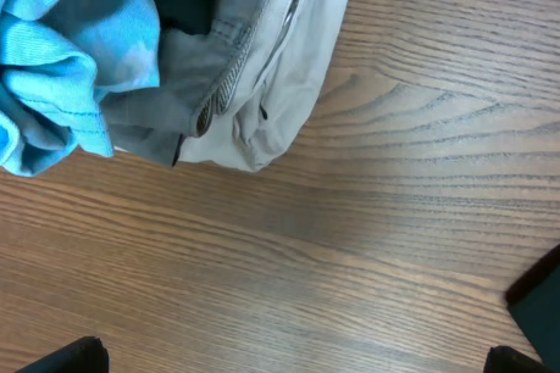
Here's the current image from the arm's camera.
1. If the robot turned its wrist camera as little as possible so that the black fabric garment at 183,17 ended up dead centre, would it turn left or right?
left
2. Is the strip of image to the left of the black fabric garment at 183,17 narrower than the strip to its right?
yes
